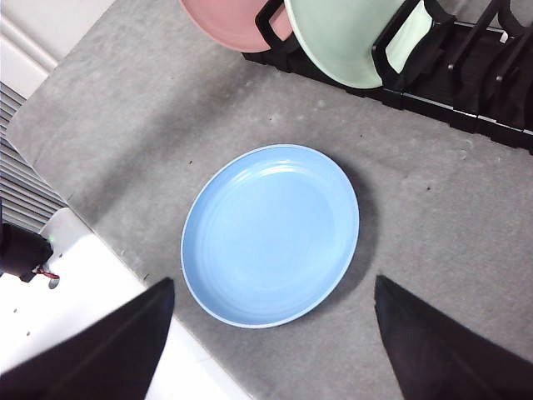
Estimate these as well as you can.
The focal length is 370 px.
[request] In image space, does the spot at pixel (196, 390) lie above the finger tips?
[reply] No.
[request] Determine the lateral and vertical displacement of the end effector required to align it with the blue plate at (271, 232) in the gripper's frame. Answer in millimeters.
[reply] To line the gripper up with the blue plate at (271, 232) in its own frame, it should move 2 millimeters to the left and 106 millimeters down.
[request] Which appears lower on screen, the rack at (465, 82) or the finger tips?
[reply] The finger tips are lower in the 2D image.
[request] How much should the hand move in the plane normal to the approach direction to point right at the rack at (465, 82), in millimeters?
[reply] The alignment correction needed for the rack at (465, 82) in the gripper's own frame is 183 millimeters to the right and 45 millimeters up.
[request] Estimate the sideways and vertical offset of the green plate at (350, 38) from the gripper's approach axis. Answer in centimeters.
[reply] In the gripper frame, pointing the fingers straight at the green plate at (350, 38) calls for a shift of 8.0 centimeters to the right and 8.6 centimeters up.
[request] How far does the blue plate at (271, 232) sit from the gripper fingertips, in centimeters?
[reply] Measured at the fingertips, my distance to the blue plate at (271, 232) is 27.5 centimeters.
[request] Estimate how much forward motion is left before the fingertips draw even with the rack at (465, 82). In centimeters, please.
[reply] Along where the gripper points, the separation between its tips and the rack at (465, 82) is 27.1 centimeters.
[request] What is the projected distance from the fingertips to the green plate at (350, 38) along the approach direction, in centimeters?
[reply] The remaining forward travel before the fingers are even with the green plate at (350, 38) is 32.4 centimeters.
